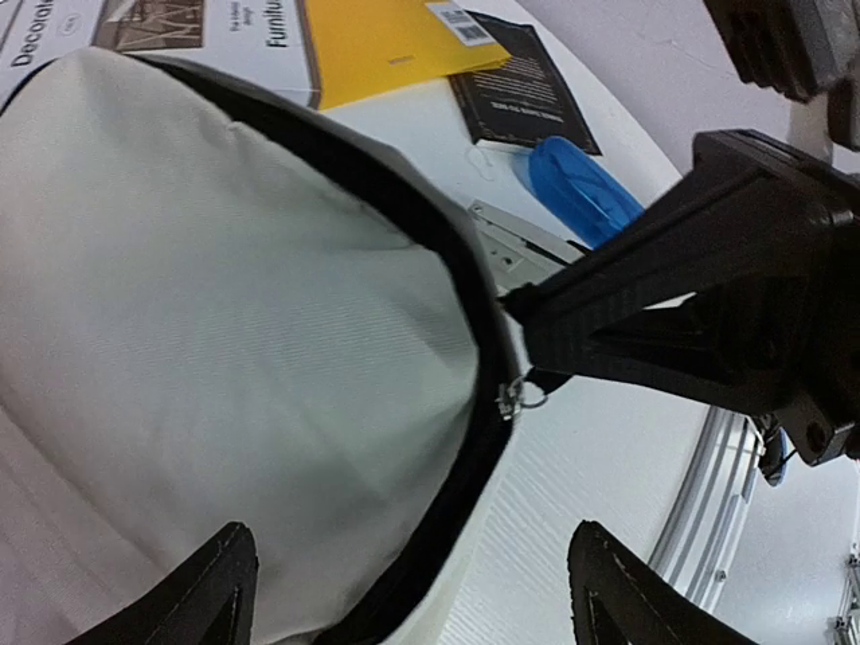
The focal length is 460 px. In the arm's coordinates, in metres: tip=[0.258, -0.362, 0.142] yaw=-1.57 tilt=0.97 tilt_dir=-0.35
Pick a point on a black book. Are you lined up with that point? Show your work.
Black book: at (518, 104)
Going straight down, the gripper lands at: (296, 525)
Error right in the image ≈ 0.155 m
Error up in the image ≈ 0.356 m
Image right, in the arm's axes = (cos(yaw), sin(yaw)) = (cos(-1.57), sin(-1.57)) = (0.001, -1.000)
Image up, in the arm's axes = (-sin(yaw), cos(yaw)) = (1.000, 0.001)
Move = error right * image right + error up * image up = 0.155 * (0.001, -1.000) + 0.356 * (1.000, 0.001) = (0.356, -0.155) m
Goal = tip + move = (0.258, -0.362) + (0.356, -0.155) = (0.614, -0.517) m
Distance to move = sqrt(0.356^2 + (-0.155)^2) = 0.388 m
Lined up (within 0.02 m)? 0.388 >= 0.02, so no
